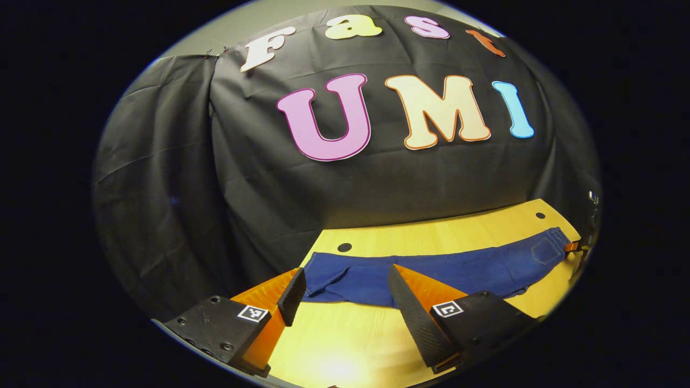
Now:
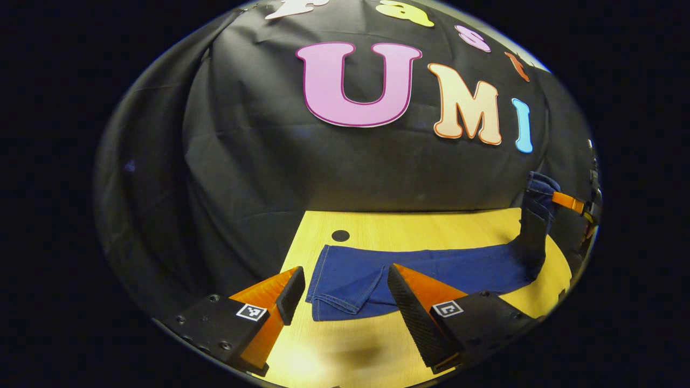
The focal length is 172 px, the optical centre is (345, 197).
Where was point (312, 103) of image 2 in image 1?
[301, 147]
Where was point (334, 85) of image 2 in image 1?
[311, 129]
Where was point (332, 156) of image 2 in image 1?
[329, 184]
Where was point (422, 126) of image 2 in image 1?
[395, 144]
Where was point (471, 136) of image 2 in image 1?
[449, 139]
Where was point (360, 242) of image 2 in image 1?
[359, 251]
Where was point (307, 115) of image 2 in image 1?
[301, 157]
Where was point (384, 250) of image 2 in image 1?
[378, 258]
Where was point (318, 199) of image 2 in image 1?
[330, 219]
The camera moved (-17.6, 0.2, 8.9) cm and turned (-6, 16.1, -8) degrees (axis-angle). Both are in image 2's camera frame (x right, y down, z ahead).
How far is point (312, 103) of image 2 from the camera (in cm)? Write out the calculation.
In image 1: (301, 147)
Lens distortion: too large to triangulate
Depth ≈ 38.4 cm
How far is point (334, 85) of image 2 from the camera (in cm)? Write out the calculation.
In image 1: (311, 129)
Lens distortion: too large to triangulate
Depth ≈ 35.5 cm
